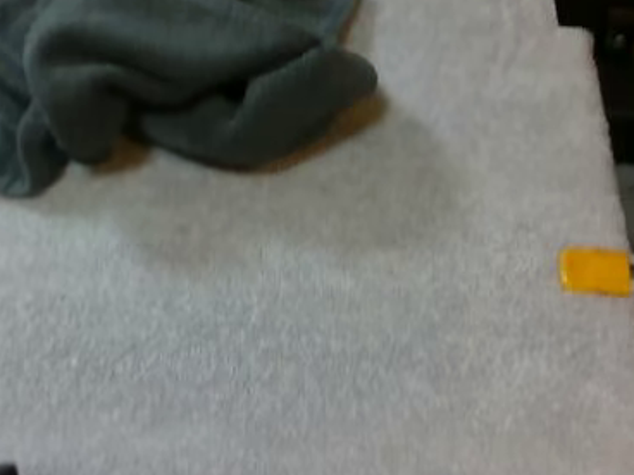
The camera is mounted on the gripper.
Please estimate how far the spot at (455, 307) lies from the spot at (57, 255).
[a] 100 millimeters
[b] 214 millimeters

b

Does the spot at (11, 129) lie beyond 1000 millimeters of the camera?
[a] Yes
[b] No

b

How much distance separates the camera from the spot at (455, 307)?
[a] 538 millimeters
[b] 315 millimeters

a

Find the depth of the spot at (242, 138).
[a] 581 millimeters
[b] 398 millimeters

a

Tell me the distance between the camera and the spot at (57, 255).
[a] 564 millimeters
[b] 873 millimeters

a

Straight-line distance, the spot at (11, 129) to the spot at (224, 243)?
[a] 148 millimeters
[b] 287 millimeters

a

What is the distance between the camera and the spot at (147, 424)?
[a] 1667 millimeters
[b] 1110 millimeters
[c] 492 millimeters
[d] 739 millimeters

c

